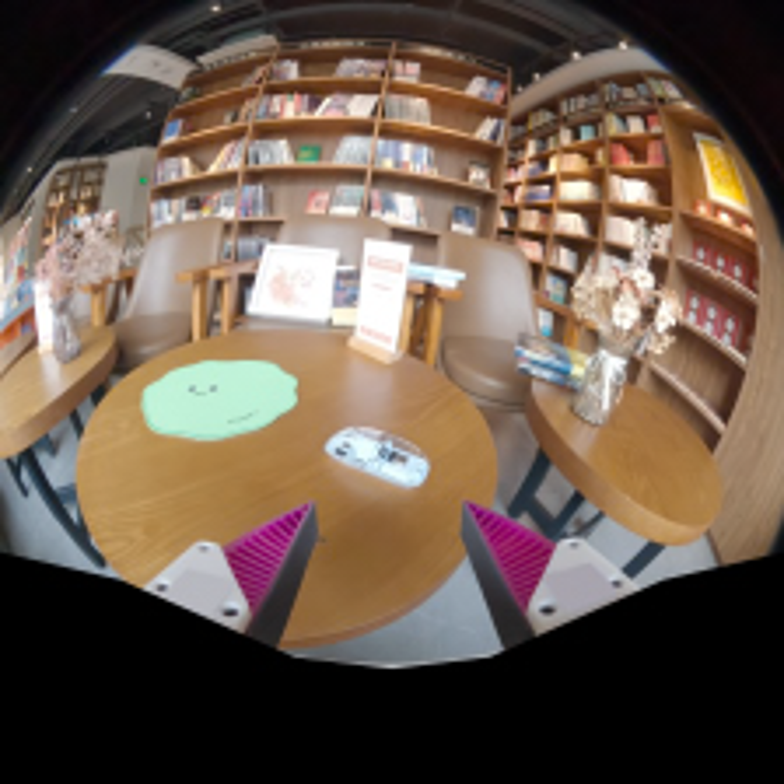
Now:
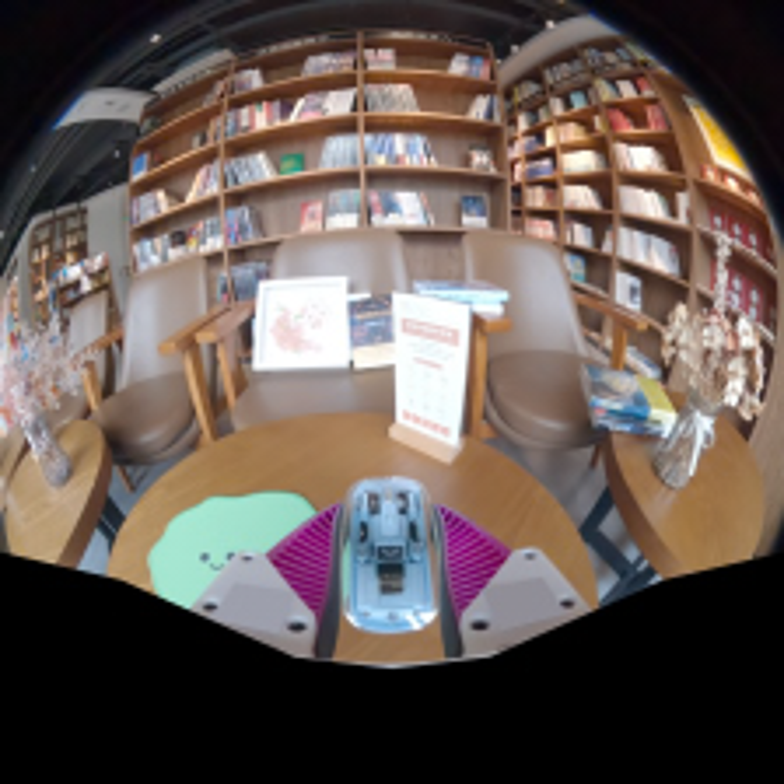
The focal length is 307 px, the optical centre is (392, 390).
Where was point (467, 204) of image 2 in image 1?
[458, 214]
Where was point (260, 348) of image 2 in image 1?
[257, 295]
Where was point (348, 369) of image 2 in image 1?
[326, 323]
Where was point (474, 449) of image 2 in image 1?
[408, 360]
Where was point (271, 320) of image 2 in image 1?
[269, 276]
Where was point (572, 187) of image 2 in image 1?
[564, 213]
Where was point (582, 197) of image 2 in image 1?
[572, 224]
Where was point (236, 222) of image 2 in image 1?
[249, 197]
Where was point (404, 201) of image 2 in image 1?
[401, 203]
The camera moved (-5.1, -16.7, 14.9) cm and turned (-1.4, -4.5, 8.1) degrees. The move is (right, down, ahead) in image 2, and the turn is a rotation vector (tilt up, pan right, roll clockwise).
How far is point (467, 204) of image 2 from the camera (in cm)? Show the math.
Match in image 1: (458, 214)
Lens distortion: too large to triangulate
Depth by eye: about 164.8 cm
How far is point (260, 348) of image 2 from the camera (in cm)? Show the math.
Match in image 1: (257, 295)
Lens distortion: too large to triangulate
Depth by eye: about 88.3 cm
